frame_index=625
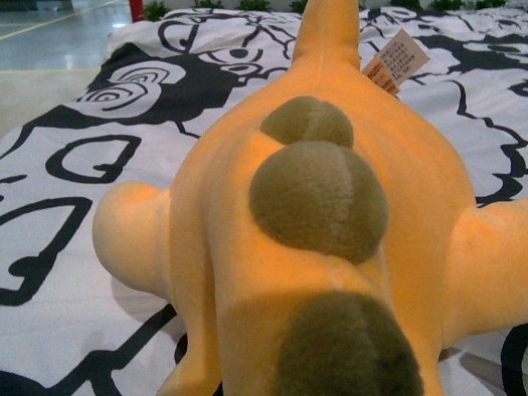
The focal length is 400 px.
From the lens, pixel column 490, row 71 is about 615 mm away.
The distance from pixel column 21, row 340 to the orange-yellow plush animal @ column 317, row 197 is 191 mm.
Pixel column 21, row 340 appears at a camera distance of 187 mm.
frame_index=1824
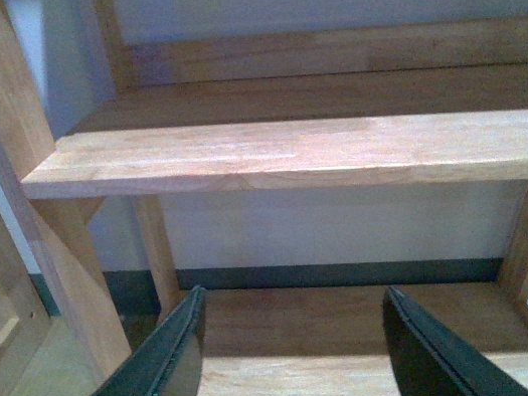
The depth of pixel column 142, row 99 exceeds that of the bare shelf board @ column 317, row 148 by 168 mm.
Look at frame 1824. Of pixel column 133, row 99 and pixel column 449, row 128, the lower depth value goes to pixel column 449, row 128.
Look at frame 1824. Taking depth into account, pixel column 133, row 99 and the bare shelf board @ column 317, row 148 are 281 mm apart.
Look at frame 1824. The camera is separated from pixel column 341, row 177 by 300 mm.
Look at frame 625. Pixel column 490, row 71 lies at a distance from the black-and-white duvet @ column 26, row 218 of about 646 mm.
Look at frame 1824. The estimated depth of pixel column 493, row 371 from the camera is 69 mm.
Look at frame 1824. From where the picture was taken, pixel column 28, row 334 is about 739 mm away.
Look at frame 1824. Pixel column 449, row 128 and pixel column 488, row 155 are 58 mm apart.
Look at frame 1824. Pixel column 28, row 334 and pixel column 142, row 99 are 539 mm apart.
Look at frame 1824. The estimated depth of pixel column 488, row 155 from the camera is 303 mm.
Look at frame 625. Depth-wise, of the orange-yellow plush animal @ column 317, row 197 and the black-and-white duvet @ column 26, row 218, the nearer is the orange-yellow plush animal.
